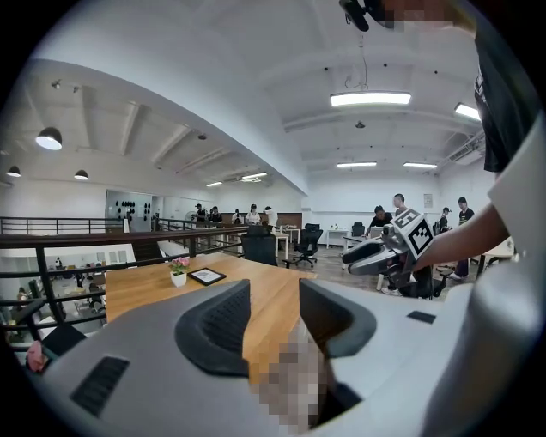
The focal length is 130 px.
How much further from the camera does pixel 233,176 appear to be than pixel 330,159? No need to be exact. ~4 feet
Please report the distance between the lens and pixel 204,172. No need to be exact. ~18 feet
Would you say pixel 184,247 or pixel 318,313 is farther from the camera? Pixel 184,247
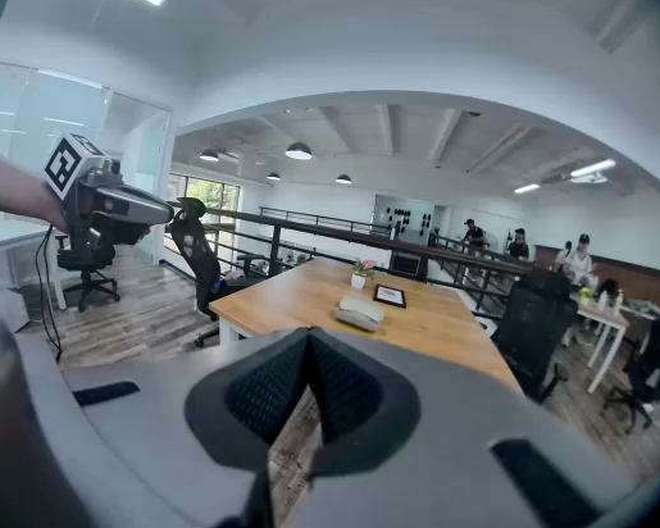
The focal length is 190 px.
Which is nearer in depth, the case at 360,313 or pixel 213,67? The case at 360,313
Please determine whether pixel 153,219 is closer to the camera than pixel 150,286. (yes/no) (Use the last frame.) Yes
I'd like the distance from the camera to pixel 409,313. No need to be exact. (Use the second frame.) ~3 feet
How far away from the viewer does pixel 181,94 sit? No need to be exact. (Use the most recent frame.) ~6 feet
